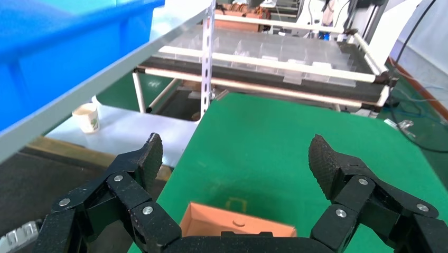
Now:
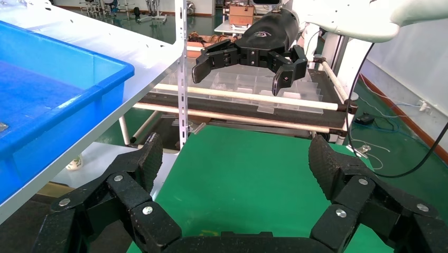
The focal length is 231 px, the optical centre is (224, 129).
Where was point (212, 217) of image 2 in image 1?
[239, 185]
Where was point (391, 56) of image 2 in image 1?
[425, 34]
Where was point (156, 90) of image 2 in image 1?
[174, 56]
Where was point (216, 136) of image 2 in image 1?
[240, 103]
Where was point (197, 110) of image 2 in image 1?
[218, 78]
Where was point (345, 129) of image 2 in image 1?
[380, 104]
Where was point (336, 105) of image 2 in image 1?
[372, 76]
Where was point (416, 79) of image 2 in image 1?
out of view
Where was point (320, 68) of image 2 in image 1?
[350, 41]
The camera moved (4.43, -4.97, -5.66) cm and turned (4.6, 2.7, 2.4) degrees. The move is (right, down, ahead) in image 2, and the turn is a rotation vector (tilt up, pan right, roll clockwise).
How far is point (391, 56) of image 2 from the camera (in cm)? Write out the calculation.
In image 1: (425, 34)
Lens distortion: small
With the camera's turn undone = (425, 34) rotated by (-4.6, -2.7, -2.4) degrees = (398, 51)
Disparity in x = 398 - 391 = 7 px, too small to triangulate
Estimated depth ≈ 297.1 cm
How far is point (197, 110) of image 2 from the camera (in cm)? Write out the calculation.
In image 1: (218, 78)
Lens distortion: small
With the camera's turn undone = (218, 78) rotated by (-4.6, -2.7, -2.4) degrees = (206, 98)
Disparity in y = 98 - 110 = -12 px
Pixels from centre = 98 - 129 = -31 px
Depth = (focal length * move down - pixels from centre * move ahead) / disparity = (231 * (-4.97) - (-31) * (-5.66)) / (-12) = (-1148.07 - 175.46) / (-12) = -1323.53 / (-12) = 110.3 cm
